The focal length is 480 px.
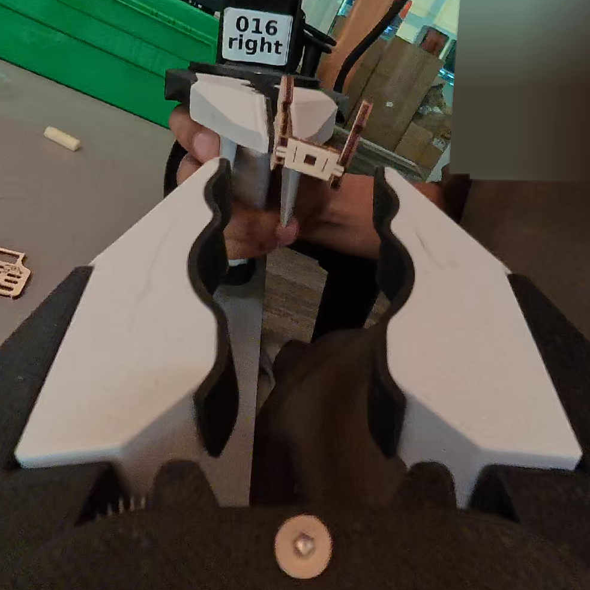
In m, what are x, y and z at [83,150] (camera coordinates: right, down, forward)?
(-0.172, -0.120, 0.384)

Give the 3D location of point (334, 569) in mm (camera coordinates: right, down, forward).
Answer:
(4, 27, 55)

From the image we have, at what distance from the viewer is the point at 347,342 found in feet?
1.053

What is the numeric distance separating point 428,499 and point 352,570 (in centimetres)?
1.3

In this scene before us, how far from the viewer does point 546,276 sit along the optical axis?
9.16 inches

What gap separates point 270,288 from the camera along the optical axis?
871 mm

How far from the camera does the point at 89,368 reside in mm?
78

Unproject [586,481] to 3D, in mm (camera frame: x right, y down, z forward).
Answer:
(36, 22, 64)

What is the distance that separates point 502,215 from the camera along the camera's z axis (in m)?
0.274

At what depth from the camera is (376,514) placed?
0.189ft

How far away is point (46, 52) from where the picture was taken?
442mm

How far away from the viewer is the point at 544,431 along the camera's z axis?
6.8 cm

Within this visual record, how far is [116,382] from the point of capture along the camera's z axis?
76 millimetres
